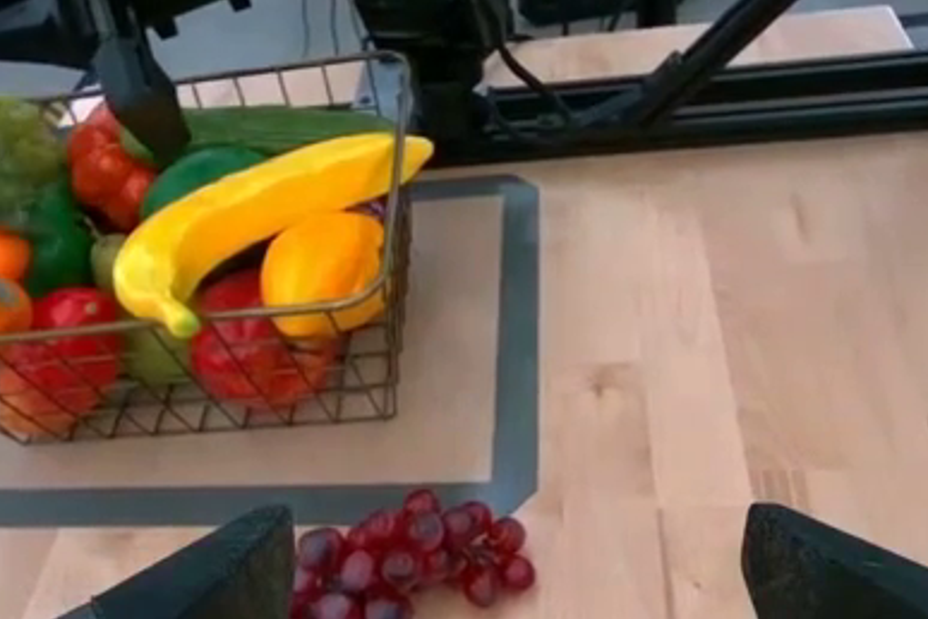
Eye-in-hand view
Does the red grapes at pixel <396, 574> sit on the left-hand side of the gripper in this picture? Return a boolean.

true

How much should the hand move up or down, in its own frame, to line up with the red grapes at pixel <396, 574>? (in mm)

Move 129 millimeters down.

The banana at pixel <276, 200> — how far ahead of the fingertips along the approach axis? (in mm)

I'd say 302 millimeters.

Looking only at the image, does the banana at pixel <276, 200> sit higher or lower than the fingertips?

In the image, the banana at pixel <276, 200> appears higher than the fingertips.

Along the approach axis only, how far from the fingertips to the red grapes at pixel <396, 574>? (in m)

That'd be 0.201 meters.

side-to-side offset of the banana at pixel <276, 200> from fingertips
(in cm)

It's 9.6 centimeters to the left.

